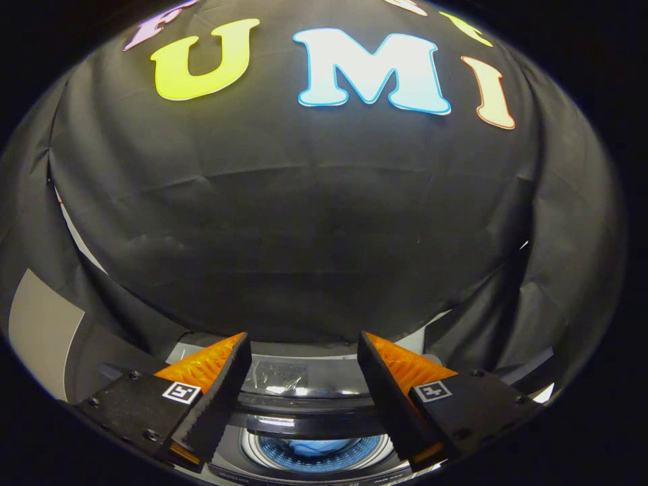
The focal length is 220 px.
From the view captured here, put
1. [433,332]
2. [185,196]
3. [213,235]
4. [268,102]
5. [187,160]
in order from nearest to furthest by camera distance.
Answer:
[268,102] < [187,160] < [185,196] < [213,235] < [433,332]

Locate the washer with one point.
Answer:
(312, 405)

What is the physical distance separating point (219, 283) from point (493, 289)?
1.133 metres

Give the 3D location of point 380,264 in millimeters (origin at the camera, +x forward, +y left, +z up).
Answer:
(699, -184, -80)

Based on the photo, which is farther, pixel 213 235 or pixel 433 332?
pixel 433 332

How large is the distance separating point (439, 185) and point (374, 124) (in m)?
0.255

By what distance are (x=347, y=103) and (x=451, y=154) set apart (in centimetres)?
30.4

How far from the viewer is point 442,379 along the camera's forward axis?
7.1 centimetres

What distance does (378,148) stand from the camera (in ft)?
1.571

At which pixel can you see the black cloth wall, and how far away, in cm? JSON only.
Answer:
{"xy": [289, 223], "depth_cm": 61.0}

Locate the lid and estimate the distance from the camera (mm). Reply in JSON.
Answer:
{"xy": [302, 378], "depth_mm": 270}

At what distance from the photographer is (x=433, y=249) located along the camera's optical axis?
0.669m

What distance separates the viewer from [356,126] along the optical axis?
447mm

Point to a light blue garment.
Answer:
(312, 447)

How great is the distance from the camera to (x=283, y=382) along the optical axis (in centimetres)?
26.3

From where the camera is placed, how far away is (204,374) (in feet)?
0.255

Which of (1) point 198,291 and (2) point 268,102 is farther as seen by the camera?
(1) point 198,291

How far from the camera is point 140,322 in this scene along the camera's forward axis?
0.660 meters

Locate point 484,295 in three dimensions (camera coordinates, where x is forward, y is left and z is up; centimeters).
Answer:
(77.4, -72.6, -25.5)

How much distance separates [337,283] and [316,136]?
53.1cm

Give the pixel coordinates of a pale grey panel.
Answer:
(42, 331)

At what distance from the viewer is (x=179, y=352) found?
2.731 feet
